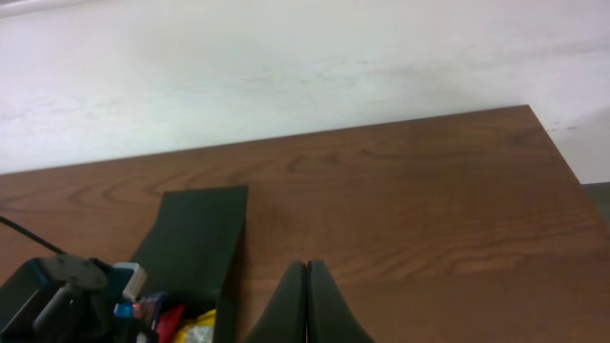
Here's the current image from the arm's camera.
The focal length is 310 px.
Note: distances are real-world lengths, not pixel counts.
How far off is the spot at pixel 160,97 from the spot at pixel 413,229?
590 mm
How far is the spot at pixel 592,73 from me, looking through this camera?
654 mm
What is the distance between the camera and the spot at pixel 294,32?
569 mm
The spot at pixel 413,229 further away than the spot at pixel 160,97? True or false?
false
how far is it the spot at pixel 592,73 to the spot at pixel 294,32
641 mm
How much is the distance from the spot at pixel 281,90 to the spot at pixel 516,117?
527 mm
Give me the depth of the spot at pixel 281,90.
667 mm
